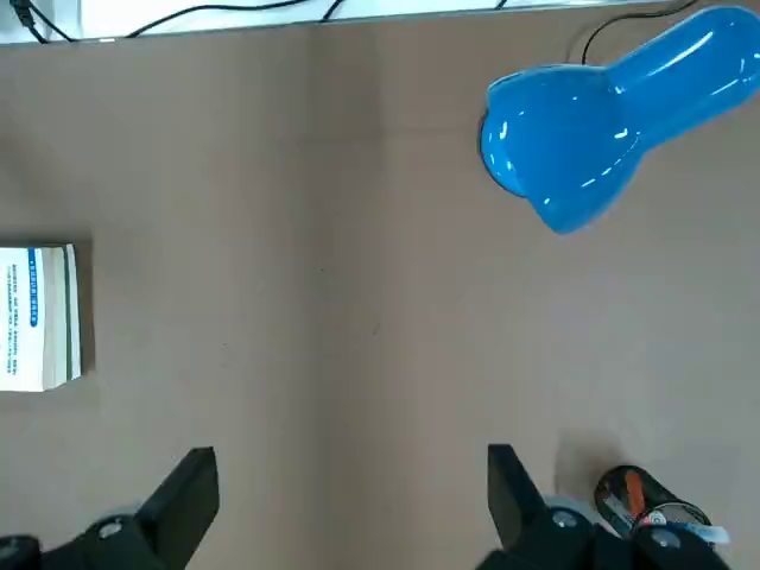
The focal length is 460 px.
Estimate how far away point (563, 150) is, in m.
0.26
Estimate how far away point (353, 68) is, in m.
0.56
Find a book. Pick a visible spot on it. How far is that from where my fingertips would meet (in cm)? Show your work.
Where the fingertips would meet: pixel (356, 448), depth ~ 15.6 cm
Book: pixel (40, 344), depth ~ 53.1 cm
Ahead = object depth - fingertip depth = 53.1 - 15.6 = 37.5 cm
Right of the fingertips ~ -38.8 cm
Down from the fingertips ~ 1.3 cm
Straight-line distance = sqrt(ahead**2 + right**2 + down**2) = sqrt(37.5**2 + (-38.8)**2 + 1.3**2) = 54.0 cm
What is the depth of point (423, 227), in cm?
57.0
